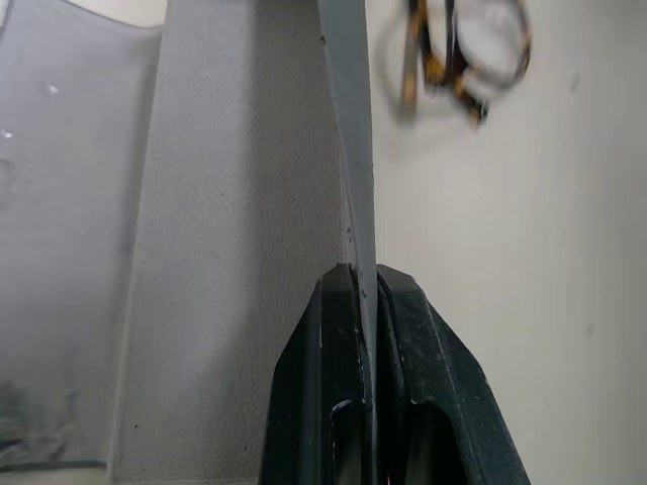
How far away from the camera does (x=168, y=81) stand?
130 millimetres

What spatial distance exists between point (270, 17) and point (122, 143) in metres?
0.066

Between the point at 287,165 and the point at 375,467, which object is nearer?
the point at 375,467

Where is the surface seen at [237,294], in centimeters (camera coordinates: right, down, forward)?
(-2.2, 1.3, 10.3)

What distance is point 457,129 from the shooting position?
14.5 centimetres

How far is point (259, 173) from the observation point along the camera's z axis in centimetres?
11.7

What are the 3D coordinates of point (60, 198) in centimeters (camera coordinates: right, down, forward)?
(-8.6, -1.5, 12.9)

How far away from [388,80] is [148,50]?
8.8 cm

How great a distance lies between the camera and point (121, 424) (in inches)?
3.69

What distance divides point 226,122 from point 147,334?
66 mm

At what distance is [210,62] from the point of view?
13.0cm

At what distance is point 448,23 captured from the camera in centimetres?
15.9

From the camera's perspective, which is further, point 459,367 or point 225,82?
point 225,82

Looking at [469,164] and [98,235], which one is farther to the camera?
[469,164]

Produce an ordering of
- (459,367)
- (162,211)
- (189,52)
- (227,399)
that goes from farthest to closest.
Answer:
(189,52) > (162,211) > (227,399) > (459,367)

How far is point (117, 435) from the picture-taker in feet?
0.304

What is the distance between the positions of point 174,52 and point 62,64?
0.050m

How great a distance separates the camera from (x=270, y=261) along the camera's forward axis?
0.351ft

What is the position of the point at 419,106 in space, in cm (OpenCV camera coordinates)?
(3.5, -5.1, 14.7)

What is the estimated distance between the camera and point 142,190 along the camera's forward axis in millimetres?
119

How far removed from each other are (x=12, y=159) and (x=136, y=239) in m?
0.065

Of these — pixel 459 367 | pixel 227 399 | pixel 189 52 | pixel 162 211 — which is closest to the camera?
pixel 459 367

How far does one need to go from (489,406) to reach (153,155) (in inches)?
4.39
